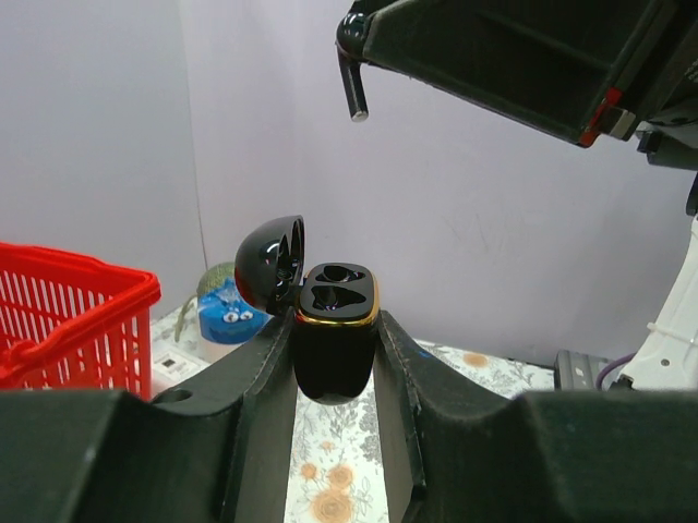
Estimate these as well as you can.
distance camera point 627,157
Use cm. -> Its depth is about 59.9 centimetres.
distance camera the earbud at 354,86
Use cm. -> Its depth is about 13.8 centimetres.
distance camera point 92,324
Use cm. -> Its depth is about 36.5 centimetres.
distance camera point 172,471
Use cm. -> Its depth is about 4.3 centimetres.
